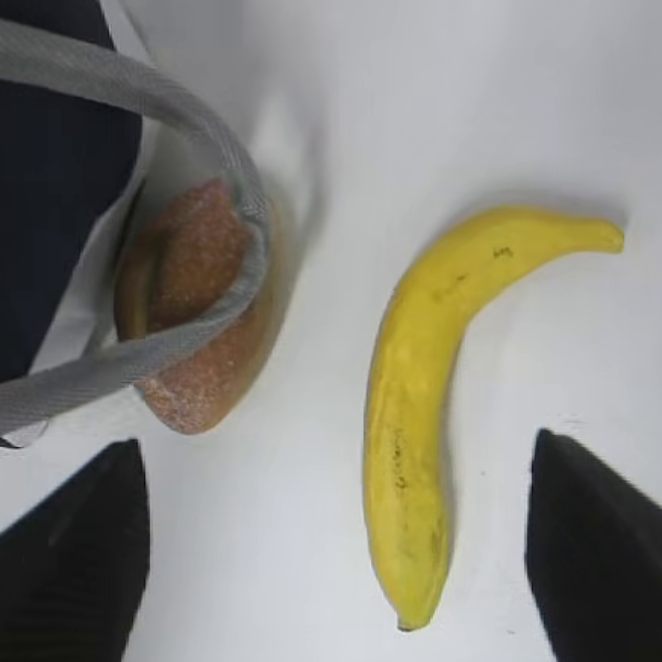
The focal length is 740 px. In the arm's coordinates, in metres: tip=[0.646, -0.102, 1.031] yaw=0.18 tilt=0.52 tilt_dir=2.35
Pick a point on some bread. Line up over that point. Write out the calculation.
Bread: pixel (215, 376)
Where the gripper would land: (480, 385)
Error right in the picture ≈ -0.108 m
Error up in the picture ≈ 0.006 m
Picture right, in the arm's axes = (cos(yaw), sin(yaw)) = (cos(0.18), sin(0.18)) = (0.984, 0.179)
Picture up, in the arm's axes = (-sin(yaw), cos(yaw)) = (-0.179, 0.984)
Move = error right * picture right + error up * picture up = -0.108 * (0.984, 0.179) + 0.006 * (-0.179, 0.984) = (-0.107, -0.013) m
Goal = tip + move = (0.646, -0.102) + (-0.107, -0.013) = (0.539, -0.115) m
Length of the move = sqrt((-0.107)^2 + (-0.013)^2) = 0.108 m
Lined up to begin with (within 0.02 m)? 0.108 >= 0.02, so no
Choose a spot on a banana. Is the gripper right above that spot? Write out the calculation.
Banana: pixel (423, 411)
Where the gripper would land: (480, 385)
Error right in the picture ≈ -0.021 m
Error up in the picture ≈ -0.009 m
Picture right, in the arm's axes = (cos(yaw), sin(yaw)) = (cos(0.18), sin(0.18)) = (0.984, 0.179)
Picture up, in the arm's axes = (-sin(yaw), cos(yaw)) = (-0.179, 0.984)
Move = error right * picture right + error up * picture up = -0.021 * (0.984, 0.179) + (-0.009) * (-0.179, 0.984) = (-0.019, -0.013) m
Goal = tip + move = (0.646, -0.102) + (-0.019, -0.013) = (0.627, -0.115) m
Length of the move = sqrt((-0.019)^2 + (-0.013)^2) = 0.023 m
Lined up (within 0.02 m)? 0.023 >= 0.02, so no
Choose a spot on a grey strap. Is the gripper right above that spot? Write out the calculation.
Grey strap: pixel (84, 371)
Where the gripper would land: (480, 385)
Error right in the picture ≈ -0.119 m
Error up in the picture ≈ 0.012 m
Picture right, in the arm's axes = (cos(yaw), sin(yaw)) = (cos(0.18), sin(0.18)) = (0.984, 0.179)
Picture up, in the arm's axes = (-sin(yaw), cos(yaw)) = (-0.179, 0.984)
Move = error right * picture right + error up * picture up = -0.119 * (0.984, 0.179) + 0.012 * (-0.179, 0.984) = (-0.119, -0.009) m
Goal = tip + move = (0.646, -0.102) + (-0.119, -0.009) = (0.527, -0.111) m
Length of the move = sqrt((-0.119)^2 + (-0.009)^2) = 0.119 m
Lined up (within 0.02 m)? 0.119 >= 0.02, so no
